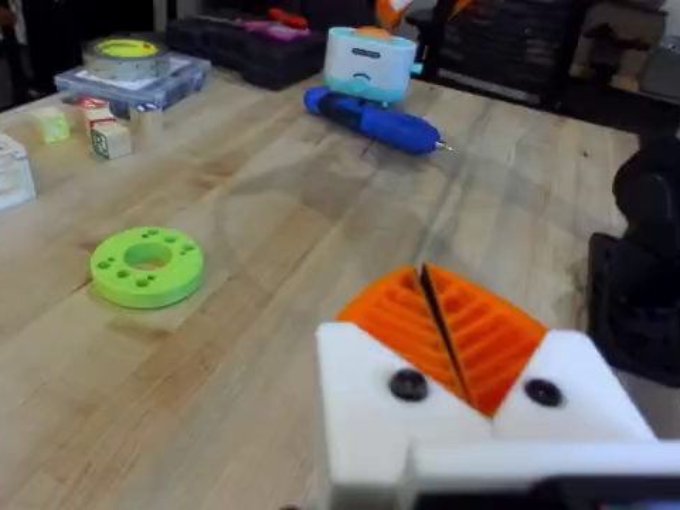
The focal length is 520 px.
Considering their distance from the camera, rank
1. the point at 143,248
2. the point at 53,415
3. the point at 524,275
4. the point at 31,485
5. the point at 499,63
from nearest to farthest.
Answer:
1. the point at 31,485
2. the point at 53,415
3. the point at 143,248
4. the point at 524,275
5. the point at 499,63

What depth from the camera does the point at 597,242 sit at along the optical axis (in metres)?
0.545

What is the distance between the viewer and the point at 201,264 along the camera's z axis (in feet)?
1.360

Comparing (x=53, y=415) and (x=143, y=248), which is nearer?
(x=53, y=415)

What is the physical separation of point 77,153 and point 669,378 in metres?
0.603

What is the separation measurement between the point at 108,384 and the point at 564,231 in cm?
48.3

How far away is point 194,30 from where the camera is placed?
2.685ft

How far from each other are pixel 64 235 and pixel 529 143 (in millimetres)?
635

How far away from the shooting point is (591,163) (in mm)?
750

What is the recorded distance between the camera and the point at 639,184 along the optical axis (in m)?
0.428

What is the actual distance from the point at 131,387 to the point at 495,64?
1676 millimetres

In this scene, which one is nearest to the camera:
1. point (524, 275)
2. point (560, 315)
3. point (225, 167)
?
point (560, 315)

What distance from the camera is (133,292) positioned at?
373mm

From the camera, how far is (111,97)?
636 millimetres

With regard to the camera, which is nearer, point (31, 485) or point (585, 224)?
point (31, 485)

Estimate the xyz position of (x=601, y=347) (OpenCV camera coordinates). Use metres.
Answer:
(0.204, 0.073, 0.423)

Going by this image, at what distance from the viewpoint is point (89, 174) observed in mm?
531

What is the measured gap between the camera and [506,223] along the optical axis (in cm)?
57.9

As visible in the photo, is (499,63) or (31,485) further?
(499,63)

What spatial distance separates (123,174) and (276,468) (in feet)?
1.231

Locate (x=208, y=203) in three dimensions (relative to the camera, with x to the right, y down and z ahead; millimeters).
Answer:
(-135, -53, 520)

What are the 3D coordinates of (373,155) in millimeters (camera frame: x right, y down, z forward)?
(42, -128, 671)

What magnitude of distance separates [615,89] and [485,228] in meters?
1.679
